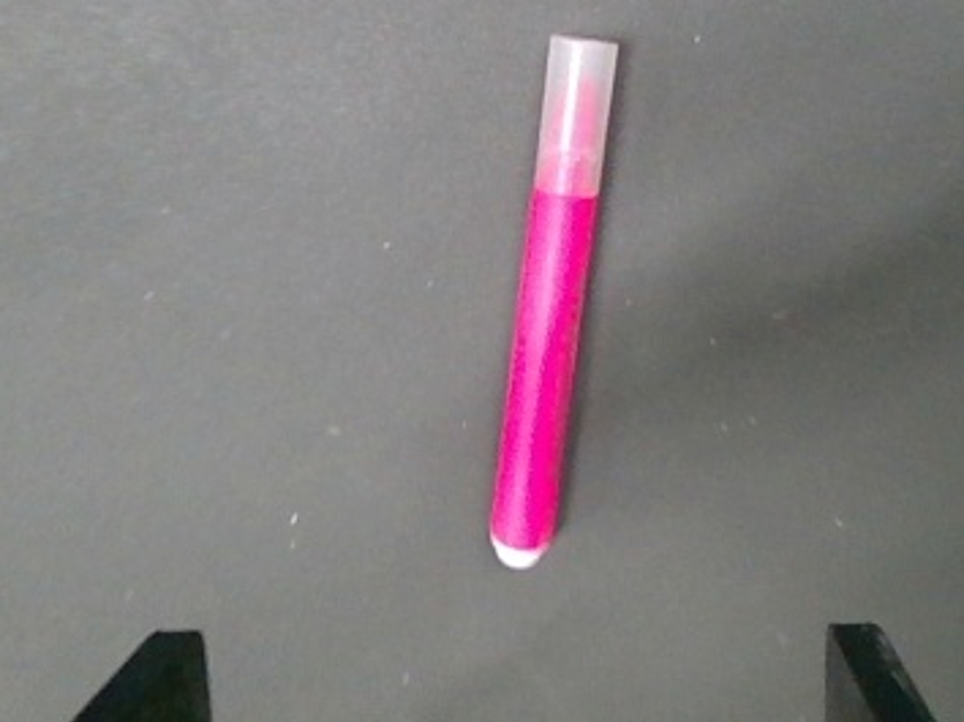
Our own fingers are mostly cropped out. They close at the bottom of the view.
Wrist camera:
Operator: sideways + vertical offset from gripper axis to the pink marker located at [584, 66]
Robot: 0.4 in right and 4.2 in up.
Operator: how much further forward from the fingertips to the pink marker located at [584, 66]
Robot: About 3.5 in.
